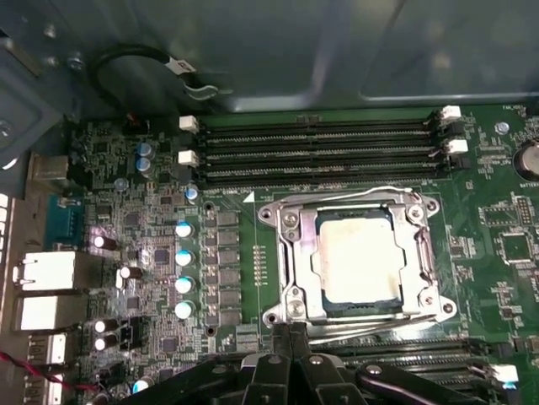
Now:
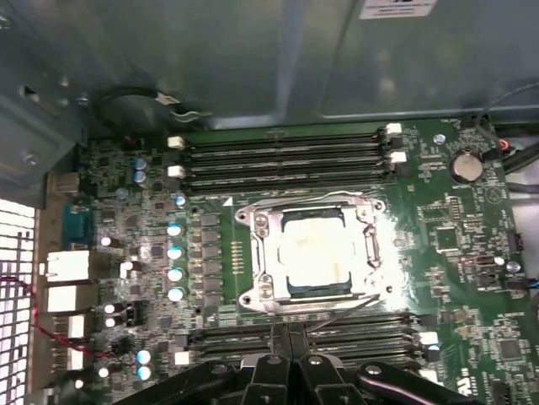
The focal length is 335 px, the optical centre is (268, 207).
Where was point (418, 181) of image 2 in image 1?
[479, 177]
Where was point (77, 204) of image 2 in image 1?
[66, 196]
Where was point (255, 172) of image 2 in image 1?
[283, 162]
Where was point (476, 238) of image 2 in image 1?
out of view
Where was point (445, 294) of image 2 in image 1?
[517, 315]
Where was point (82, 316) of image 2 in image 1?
[64, 336]
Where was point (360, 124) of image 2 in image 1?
[407, 109]
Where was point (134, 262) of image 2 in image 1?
[132, 269]
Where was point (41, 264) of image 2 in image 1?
[15, 268]
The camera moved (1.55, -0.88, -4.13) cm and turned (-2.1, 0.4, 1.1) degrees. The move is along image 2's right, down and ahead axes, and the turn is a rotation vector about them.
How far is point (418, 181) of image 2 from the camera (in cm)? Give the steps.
Same point in image 1: (479, 177)
Lens distortion: small
Corrected for the turn = (479, 177) rotated by (2.1, -0.4, -1.1) degrees = (476, 161)
Shift in x = 476 - 418 = 58 px
Pixels from centre = 476 - 268 = 208 px
Depth = (focal length × move right - pixels from centre × move ahead) / shift = (335 × 1.55 - 208 × (-4.13)) / 58 = (519.25 - (-859.04)) / 58 = 1378.29 / 58 = 23.8 cm
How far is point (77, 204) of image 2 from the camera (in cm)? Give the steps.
Same point in image 1: (66, 196)
Lens distortion: small
Corrected for the turn = (66, 196) rotated by (2.1, -0.4, -1.1) degrees = (62, 188)
Shift in y = 188 - 204 = -16 px
Pixels from centre = 188 - 207 = -19 px
Depth = (focal length × move down - pixels from centre × move ahead) / shift = (335 × (-0.88) - (-19) × (-4.13)) / (-16) = (-294.8 - 78.47) / (-16) = -373.27 / (-16) = 23.3 cm
